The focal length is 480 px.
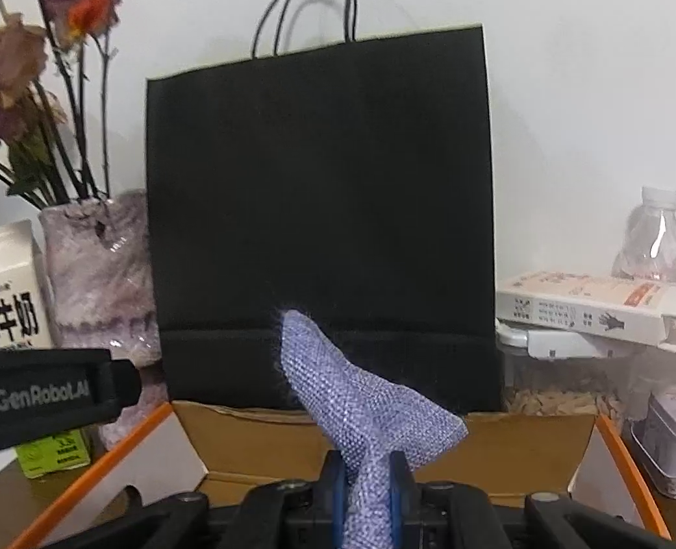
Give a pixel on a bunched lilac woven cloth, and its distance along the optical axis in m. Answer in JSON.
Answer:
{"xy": [364, 400], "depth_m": 0.138}

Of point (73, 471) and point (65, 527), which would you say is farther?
point (73, 471)

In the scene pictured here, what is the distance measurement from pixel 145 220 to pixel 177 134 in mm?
78

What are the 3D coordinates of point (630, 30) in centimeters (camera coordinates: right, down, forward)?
(24.8, -22.9, 33.0)

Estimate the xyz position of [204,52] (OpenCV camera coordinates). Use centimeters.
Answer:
(-12.9, -21.8, 42.0)

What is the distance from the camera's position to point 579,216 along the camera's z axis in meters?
0.378

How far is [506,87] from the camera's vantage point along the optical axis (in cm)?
37.1

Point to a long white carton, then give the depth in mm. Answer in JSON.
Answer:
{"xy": [604, 309], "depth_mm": 269}

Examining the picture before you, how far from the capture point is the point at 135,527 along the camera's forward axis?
72 mm

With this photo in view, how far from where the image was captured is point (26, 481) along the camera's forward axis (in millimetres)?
358

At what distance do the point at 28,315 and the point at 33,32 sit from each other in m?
0.232

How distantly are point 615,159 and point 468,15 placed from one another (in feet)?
0.576

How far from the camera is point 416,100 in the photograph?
0.918ft

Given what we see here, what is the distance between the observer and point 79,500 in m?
0.236

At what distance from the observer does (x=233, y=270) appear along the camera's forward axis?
33.7 centimetres

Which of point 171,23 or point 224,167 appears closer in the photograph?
point 224,167

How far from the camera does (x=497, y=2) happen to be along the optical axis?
355 millimetres

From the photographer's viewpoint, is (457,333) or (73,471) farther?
(73,471)

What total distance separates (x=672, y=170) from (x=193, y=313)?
1.377 feet
